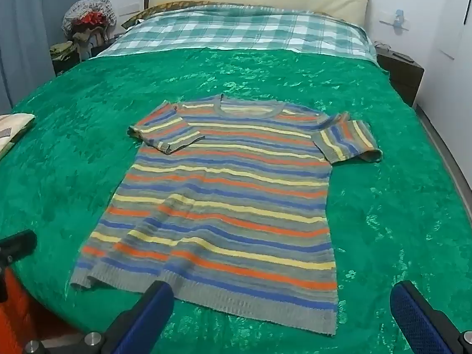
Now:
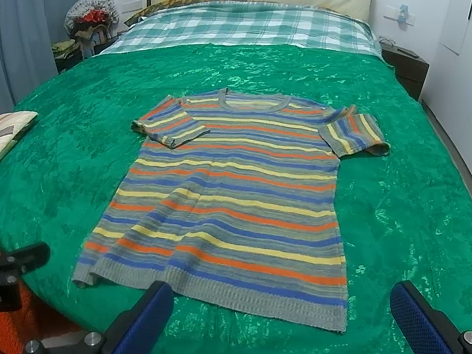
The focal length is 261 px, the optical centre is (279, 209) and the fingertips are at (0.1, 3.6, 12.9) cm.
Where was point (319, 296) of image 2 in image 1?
[310, 300]
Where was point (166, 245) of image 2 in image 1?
[162, 250]
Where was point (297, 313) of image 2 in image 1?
[289, 317]
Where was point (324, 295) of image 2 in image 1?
[315, 299]
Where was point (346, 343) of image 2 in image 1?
[335, 346]
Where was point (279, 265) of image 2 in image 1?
[272, 270]
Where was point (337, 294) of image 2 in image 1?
[327, 298]
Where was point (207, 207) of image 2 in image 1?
[201, 213]
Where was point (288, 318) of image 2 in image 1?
[280, 321]
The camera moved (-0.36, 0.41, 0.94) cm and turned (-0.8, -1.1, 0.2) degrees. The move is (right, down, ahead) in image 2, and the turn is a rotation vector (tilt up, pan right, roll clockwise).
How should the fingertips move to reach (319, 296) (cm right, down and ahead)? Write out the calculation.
Same point in image 1: (310, 300)
Lens distortion: small
Without the rotation = (310, 300) rotated by (0.8, 1.1, -0.2) degrees = (315, 296)
Parallax in x = 315 − 319 = -4 px, too small to triangulate
Depth by eye ≈ 29.1 cm
Right of the camera ≈ 4.7 cm
Down from the camera ≈ 10.3 cm
Offset = (right, down, depth) − fingertips = (4.7, 10.3, 29.1) − (0.1, 3.6, 12.9) = (4.6, 6.7, 16.2) cm
Between the fingers? no
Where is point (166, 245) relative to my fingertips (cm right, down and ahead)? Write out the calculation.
Same point in image 1: (162, 250)
Lens distortion: too large to triangulate
Depth by eye ≈ 31.9 cm
Right of the camera ≈ -14.9 cm
Down from the camera ≈ 4.8 cm
Offset = (right, down, depth) − fingertips = (-14.9, 4.8, 31.9) − (0.1, 3.6, 12.9) = (-15.0, 1.2, 19.0) cm
Between the fingers? no
